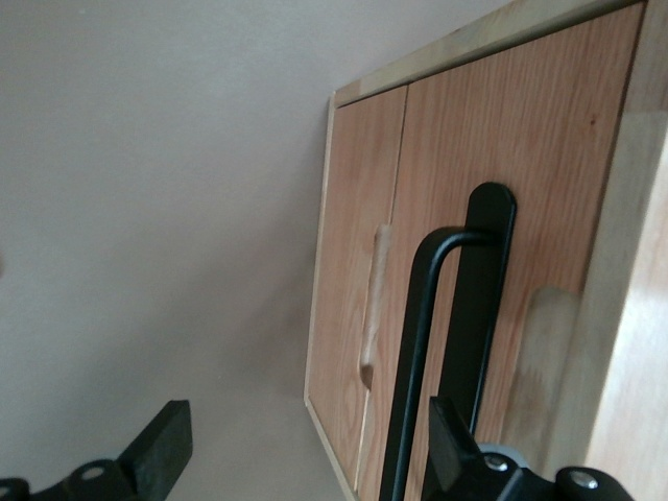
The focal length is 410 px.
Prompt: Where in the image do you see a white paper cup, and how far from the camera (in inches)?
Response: I can't find the white paper cup in this picture.

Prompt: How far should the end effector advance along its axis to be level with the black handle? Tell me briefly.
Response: Something like 1.0 inches.

